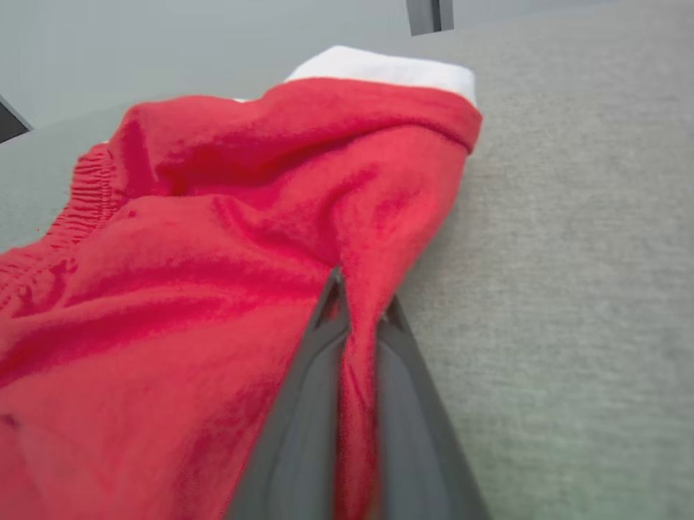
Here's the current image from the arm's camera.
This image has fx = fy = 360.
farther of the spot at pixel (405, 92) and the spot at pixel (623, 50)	the spot at pixel (623, 50)
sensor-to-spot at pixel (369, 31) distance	21.3 inches
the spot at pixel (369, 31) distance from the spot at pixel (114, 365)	23.2 inches
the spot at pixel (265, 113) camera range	4.6 inches
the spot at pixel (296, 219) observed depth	4.5 inches
